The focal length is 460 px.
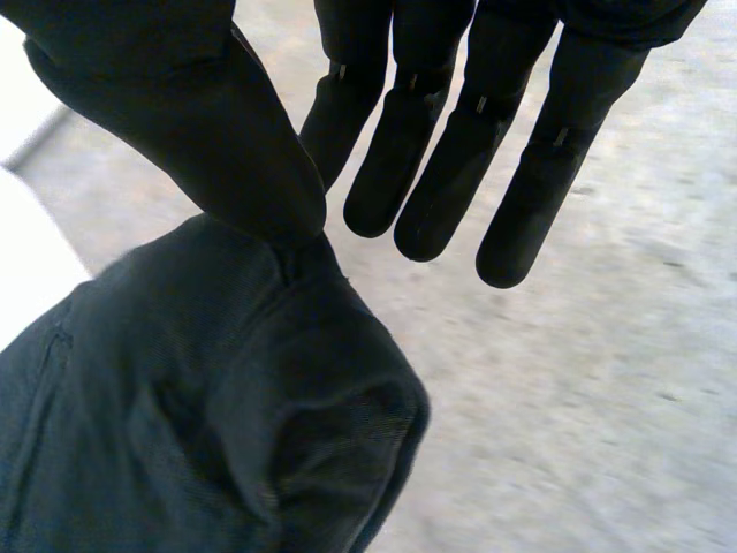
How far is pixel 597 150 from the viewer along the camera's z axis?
0.560 meters

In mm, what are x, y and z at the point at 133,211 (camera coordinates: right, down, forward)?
(-363, -96, 707)

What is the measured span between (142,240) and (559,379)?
61.2 centimetres

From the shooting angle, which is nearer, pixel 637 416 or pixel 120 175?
pixel 637 416

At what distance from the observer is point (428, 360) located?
0.549 meters

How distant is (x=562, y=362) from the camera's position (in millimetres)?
513

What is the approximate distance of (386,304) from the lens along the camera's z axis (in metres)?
0.577

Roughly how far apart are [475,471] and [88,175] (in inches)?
29.08

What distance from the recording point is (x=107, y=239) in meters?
0.707

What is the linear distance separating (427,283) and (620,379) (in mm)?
239

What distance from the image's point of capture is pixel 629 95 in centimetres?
56.7

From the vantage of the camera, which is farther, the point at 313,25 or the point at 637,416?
the point at 313,25

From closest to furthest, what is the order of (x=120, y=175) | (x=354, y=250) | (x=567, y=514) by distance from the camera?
(x=567, y=514) < (x=354, y=250) < (x=120, y=175)

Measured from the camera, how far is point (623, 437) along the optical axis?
482 mm

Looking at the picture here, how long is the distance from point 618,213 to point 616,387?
0.665 ft

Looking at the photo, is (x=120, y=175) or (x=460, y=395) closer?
(x=460, y=395)

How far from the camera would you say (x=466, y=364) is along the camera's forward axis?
537mm

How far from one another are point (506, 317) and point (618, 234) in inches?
6.46

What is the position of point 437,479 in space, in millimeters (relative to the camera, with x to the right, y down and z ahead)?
(83, 236, 516)

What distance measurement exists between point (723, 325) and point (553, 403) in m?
0.199

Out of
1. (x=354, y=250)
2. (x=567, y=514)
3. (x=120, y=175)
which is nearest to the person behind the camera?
(x=567, y=514)

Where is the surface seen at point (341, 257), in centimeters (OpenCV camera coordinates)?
(-3.1, -2.0, 60.7)

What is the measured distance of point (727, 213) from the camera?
20.04 inches
